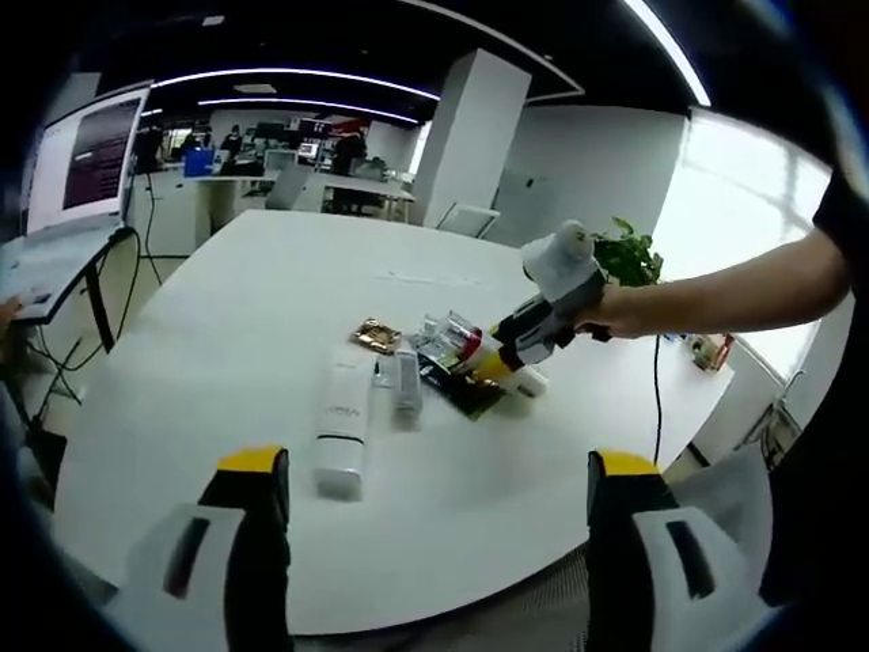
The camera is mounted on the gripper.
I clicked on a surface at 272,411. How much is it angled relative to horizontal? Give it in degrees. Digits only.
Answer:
0
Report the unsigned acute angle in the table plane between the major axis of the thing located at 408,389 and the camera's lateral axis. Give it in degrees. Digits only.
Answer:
85
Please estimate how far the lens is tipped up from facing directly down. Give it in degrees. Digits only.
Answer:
61
